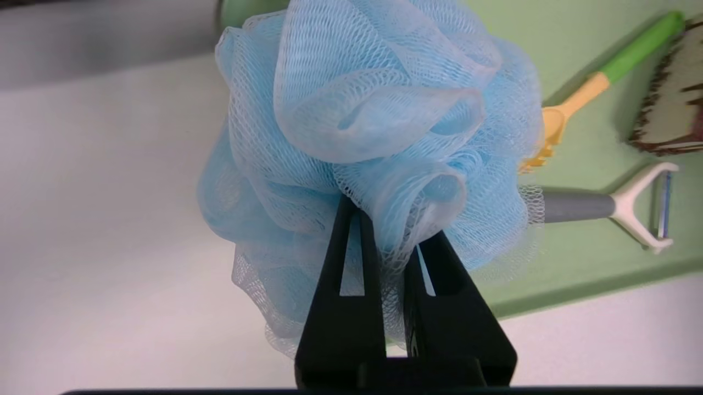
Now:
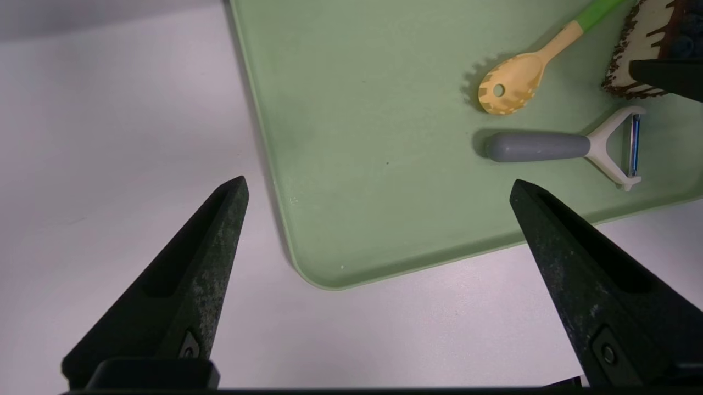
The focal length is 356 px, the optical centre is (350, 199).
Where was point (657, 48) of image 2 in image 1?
[693, 107]
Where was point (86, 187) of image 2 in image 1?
[72, 245]
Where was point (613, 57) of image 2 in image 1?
[641, 109]
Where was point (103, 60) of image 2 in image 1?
[94, 112]
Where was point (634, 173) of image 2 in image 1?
[664, 235]
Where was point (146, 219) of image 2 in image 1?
[134, 279]
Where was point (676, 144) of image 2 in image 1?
out of view
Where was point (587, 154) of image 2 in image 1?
[612, 215]
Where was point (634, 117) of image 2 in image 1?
[665, 174]
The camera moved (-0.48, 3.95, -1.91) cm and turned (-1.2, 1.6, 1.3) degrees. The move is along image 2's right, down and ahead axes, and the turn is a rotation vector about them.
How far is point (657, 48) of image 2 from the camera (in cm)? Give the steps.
In image 1: (693, 107)
Lens distortion: small
With the camera's turn undone = (693, 107) rotated by (1.2, -1.6, -1.3) degrees = (674, 94)
Shift in y = 94 - 48 = 46 px
Pixels from centre = 94 - 199 = -105 px
Depth = (focal length · move down - pixels from centre · move ahead) / shift = (356 · 3.95 - (-105) · (-1.91)) / 46 = (1406.2 - 200.55) / 46 = 1205.65 / 46 = 26.2 cm
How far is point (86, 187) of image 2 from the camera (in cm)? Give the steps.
In image 1: (72, 245)
Lens distortion: small
With the camera's turn undone = (72, 245) rotated by (1.2, -1.6, -1.3) degrees = (57, 245)
Shift in y = 245 - 187 = 58 px
Pixels from centre = 245 - 199 = 46 px
Depth = (focal length · move down - pixels from centre · move ahead) / shift = (356 · 3.95 - 46 · (-1.91)) / 58 = (1406.2 - (-87.86)) / 58 = 1494.06 / 58 = 25.8 cm
